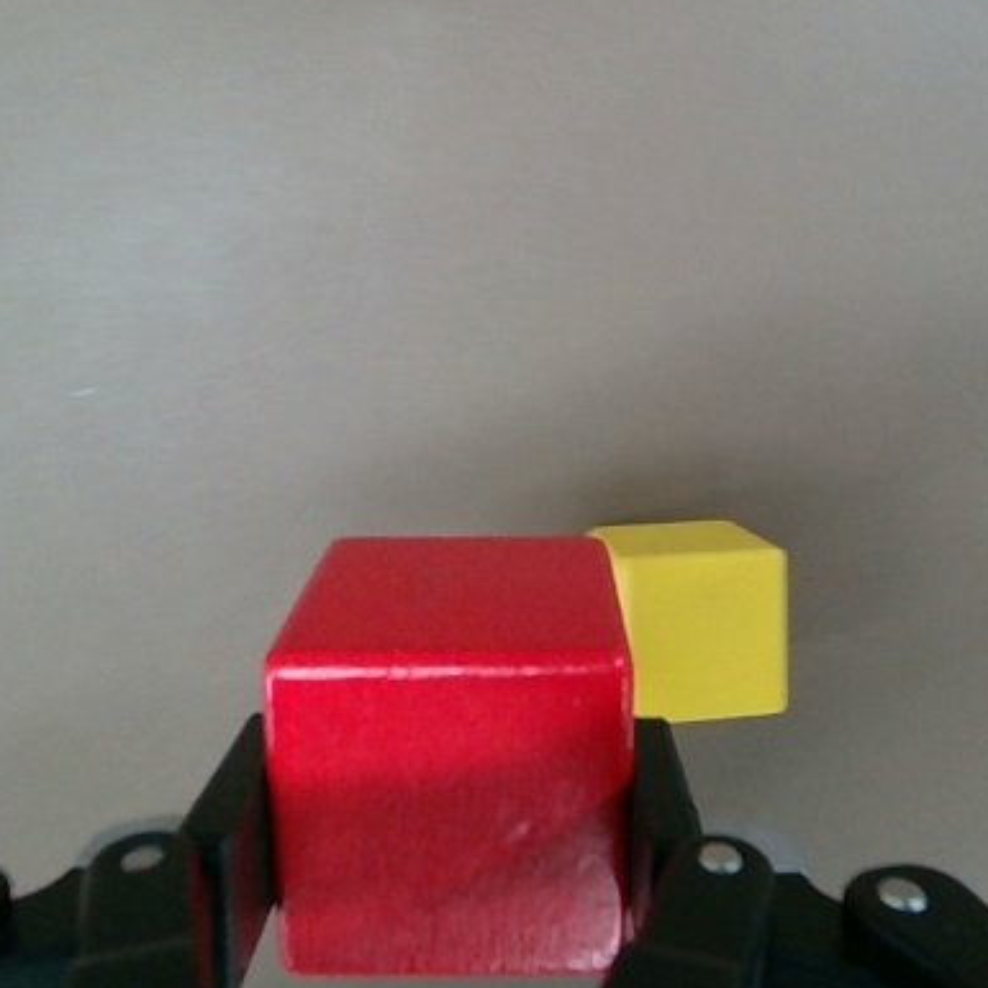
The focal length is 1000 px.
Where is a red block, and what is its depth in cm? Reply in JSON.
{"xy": [450, 755], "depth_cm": 13.4}
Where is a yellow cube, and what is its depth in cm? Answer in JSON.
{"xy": [701, 586], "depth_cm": 27.3}
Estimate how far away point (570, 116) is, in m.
0.32
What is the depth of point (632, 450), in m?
0.33
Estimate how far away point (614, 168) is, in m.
0.32
